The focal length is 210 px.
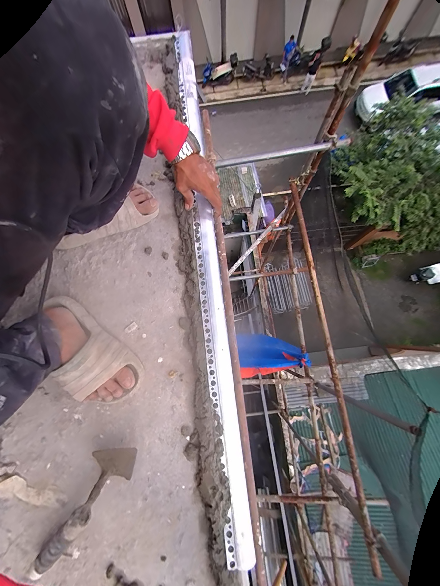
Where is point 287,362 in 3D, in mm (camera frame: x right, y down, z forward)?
(739, 761, 2304)

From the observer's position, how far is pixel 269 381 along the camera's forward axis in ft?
7.041

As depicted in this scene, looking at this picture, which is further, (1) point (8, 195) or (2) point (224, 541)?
(2) point (224, 541)

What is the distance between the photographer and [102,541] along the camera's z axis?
36.6 centimetres

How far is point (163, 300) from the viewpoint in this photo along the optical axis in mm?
454

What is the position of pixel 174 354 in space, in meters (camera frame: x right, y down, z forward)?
(-0.094, 0.127, 0.431)

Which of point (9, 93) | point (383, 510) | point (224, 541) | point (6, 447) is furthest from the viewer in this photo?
point (383, 510)

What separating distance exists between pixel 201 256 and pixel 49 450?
18.47 inches

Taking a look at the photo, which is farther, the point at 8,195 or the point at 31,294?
the point at 31,294

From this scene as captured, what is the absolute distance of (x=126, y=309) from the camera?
45.1 centimetres

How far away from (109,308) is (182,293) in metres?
0.160

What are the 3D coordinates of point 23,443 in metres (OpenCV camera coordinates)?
(-0.369, 0.284, 0.397)

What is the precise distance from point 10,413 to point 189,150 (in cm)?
48.8

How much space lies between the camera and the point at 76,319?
0.406 metres

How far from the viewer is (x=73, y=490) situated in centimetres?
37.9

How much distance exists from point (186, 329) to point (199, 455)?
0.754ft

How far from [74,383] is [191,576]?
380 mm

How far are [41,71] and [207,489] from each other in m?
0.542

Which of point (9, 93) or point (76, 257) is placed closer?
point (9, 93)

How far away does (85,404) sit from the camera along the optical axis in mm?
409

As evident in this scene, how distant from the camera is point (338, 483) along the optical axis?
1.901 meters

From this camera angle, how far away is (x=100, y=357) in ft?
1.230

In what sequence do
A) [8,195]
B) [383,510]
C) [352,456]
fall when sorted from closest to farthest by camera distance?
[8,195] < [352,456] < [383,510]
